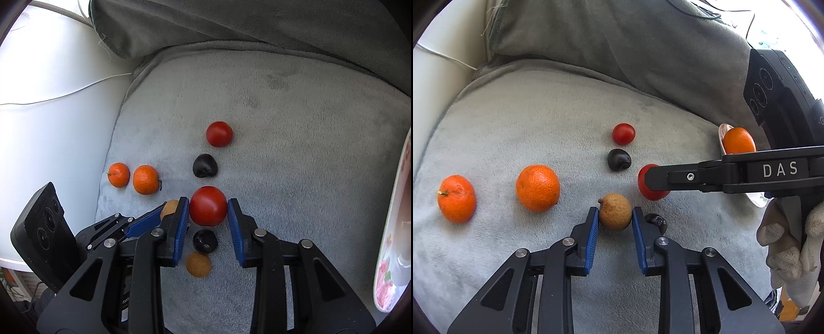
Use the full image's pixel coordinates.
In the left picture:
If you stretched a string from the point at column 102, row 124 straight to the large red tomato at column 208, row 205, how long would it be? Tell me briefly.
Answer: Somewhere around 30.6 cm.
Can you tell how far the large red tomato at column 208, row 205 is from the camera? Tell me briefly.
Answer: Roughly 11.8 cm from the viewpoint.
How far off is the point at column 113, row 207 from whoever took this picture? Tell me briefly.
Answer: Its depth is about 25.1 cm.
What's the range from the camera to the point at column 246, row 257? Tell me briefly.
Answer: Around 6.5 cm.
